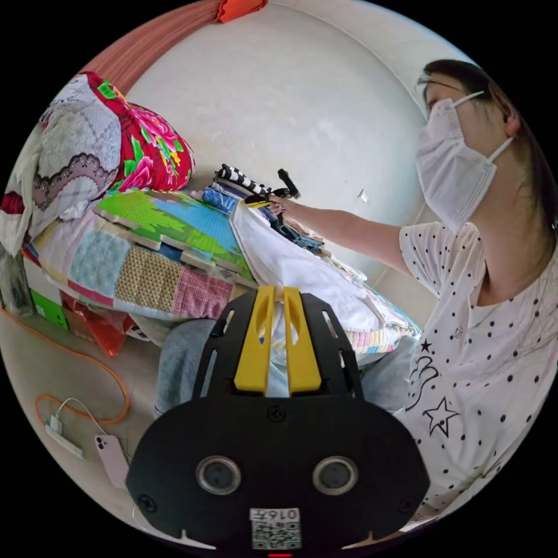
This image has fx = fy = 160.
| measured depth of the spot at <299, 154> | 118.1 cm |
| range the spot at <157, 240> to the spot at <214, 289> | 12.4 cm |
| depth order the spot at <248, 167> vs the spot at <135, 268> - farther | the spot at <248, 167> |
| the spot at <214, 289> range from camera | 26.1 cm |
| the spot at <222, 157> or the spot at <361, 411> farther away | the spot at <222, 157> |
